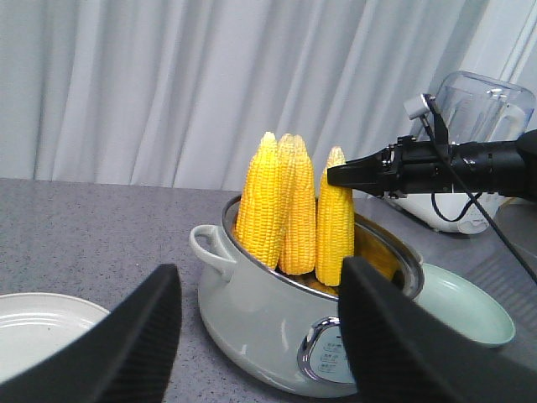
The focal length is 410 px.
Would the gripper still be short of the cob seen at (334, 207) after advancing 20 cm in the direction it points?
Yes.
Distance, please: fingertips to the white plate seen at (39, 322). (in centimeters)
38.2
Tell me the sideways offset of the cob seen at (334, 207) relative to the end effector. (in centimeters) Count right as positive.
+10.6
